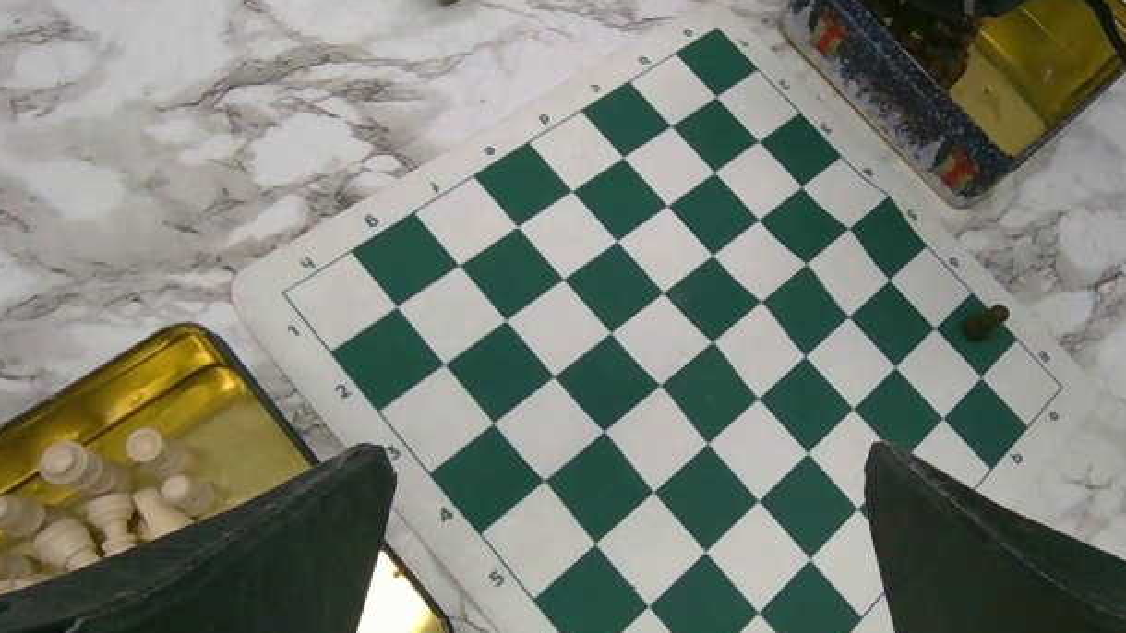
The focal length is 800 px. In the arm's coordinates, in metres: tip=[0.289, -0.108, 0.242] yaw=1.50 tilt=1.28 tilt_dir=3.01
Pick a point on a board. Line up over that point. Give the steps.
Board: pixel (626, 318)
Spot straight below the gripper: (539, 601)
Error right in the picture: about 0.035 m
Error up in the picture: about 0.139 m
Picture right, in the arm's axes = (cos(yaw), sin(yaw)) = (cos(1.50), sin(1.50)) = (0.071, 0.997)
Picture up, in the arm's axes = (-sin(yaw), cos(yaw)) = (-0.997, 0.071)
Move = error right * picture right + error up * picture up = 0.035 * (0.071, 0.997) + 0.139 * (-0.997, 0.071) = (-0.136, 0.045) m
New position = tip + move = (0.289, -0.108) + (-0.136, 0.045) = (0.153, -0.063) m
Length of the move = sqrt((-0.136)^2 + 0.045^2) = 0.143 m
Lined up to begin with (within 0.02 m)? 0.143 >= 0.02, so no
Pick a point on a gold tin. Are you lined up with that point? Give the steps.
Gold tin: pixel (176, 386)
Spot straight below the gripper: (539, 601)
Error right in the picture: about -0.161 m
Error up in the picture: about 0.084 m
Picture right, in the arm's axes = (cos(yaw), sin(yaw)) = (cos(1.50), sin(1.50)) = (0.071, 0.997)
Picture up, in the arm's axes = (-sin(yaw), cos(yaw)) = (-0.997, 0.071)
Move = error right * picture right + error up * picture up = -0.161 * (0.071, 0.997) + 0.084 * (-0.997, 0.071) = (-0.095, -0.155) m
New position = tip + move = (0.289, -0.108) + (-0.095, -0.155) = (0.194, -0.263) m
Length of the move = sqrt((-0.095)^2 + (-0.155)^2) = 0.182 m
Lined up (within 0.02 m)? 0.182 >= 0.02, so no
